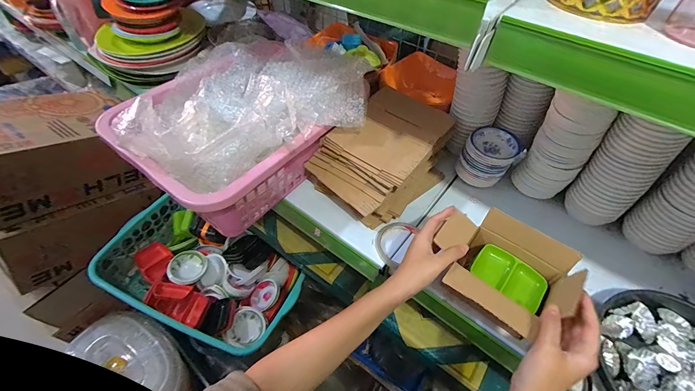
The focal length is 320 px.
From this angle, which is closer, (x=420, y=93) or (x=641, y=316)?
(x=641, y=316)

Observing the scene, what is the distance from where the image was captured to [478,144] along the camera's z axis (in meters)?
0.61

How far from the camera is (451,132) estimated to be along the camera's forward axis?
601 millimetres

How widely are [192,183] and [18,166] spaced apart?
48.8cm

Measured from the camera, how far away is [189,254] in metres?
0.83

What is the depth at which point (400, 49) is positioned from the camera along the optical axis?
0.80 meters

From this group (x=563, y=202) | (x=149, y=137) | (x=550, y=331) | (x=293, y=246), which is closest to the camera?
(x=550, y=331)

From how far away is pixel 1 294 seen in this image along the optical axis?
2.433ft

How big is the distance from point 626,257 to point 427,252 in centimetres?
40.2

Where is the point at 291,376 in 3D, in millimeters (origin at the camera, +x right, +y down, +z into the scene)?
(-70, 228, 396)

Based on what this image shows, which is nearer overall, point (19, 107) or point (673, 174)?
point (673, 174)

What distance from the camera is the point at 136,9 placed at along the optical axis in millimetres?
731

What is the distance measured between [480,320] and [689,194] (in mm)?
367

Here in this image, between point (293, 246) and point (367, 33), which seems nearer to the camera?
point (293, 246)

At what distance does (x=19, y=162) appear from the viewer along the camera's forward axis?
0.65 m

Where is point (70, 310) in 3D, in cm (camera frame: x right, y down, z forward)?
(-75.2, 31.3, 85.7)

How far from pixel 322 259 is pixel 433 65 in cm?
51.3

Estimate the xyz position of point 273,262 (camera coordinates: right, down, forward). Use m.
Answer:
(-0.201, 0.181, 0.852)

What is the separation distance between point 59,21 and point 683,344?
159.1 cm

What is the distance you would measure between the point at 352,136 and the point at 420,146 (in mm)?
120

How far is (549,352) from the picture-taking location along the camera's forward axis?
13.50 inches

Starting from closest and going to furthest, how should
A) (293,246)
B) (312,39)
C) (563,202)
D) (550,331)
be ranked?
(550,331), (563,202), (293,246), (312,39)

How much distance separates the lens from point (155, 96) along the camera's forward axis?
0.58 metres
